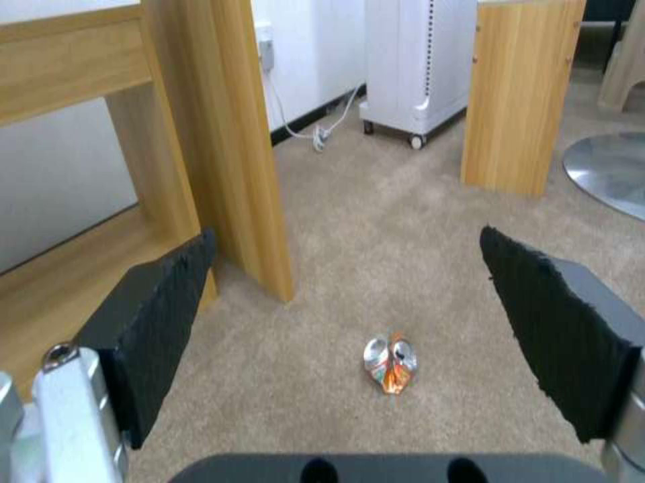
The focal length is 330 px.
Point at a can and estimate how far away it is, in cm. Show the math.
Position in the image: (390, 363)
Edges: (371, 378), (411, 343)
Span in pixels = √((411 − 371)² + (378 − 343)²) = 53 px
Physical span ≈ 9.0 cm
Depth = focal length × physical span / span in pixels = 330 × 9.0 / 53 = 56.0 cm
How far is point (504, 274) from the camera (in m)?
0.108
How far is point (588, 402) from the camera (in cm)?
7.6
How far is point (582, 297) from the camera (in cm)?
7.9
